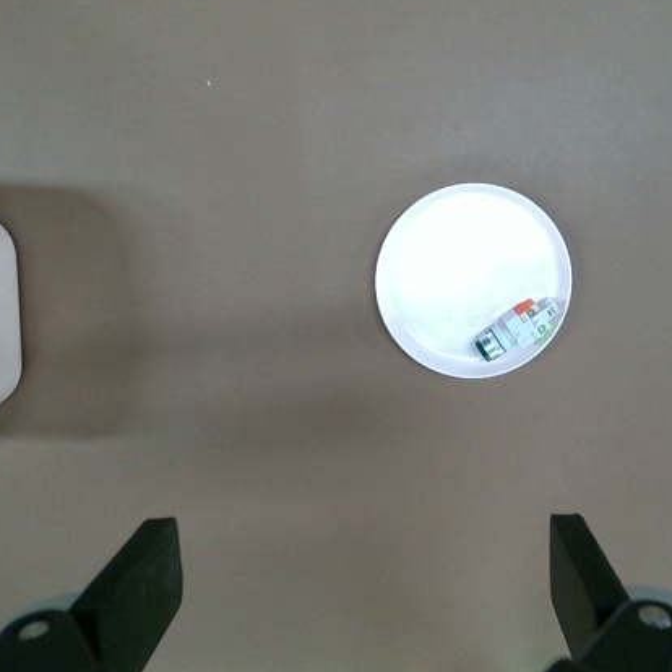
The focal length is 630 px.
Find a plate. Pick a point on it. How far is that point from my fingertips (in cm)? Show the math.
Where the fingertips would meet: pixel (365, 528), depth ≈ 16.4 cm
Plate: pixel (473, 249), depth ≈ 59.9 cm
Ahead = object depth − fingertip depth = 59.9 − 16.4 = 43.5 cm
Right of the fingertips ≈ 7.4 cm
Down from the fingertips ≈ -10.8 cm
Total distance = √(ahead² + right² + down²) = √(43.5² + 7.4² + (-10.8)²) = 45.4 cm
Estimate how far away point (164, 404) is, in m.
0.633
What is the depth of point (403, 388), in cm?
62.4
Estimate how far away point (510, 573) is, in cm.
64.7
